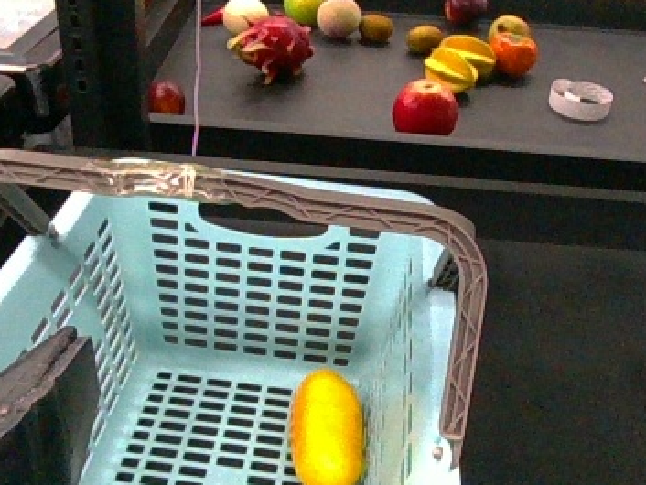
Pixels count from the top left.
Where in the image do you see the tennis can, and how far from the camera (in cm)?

I can't tell, because I don't see any tennis can.

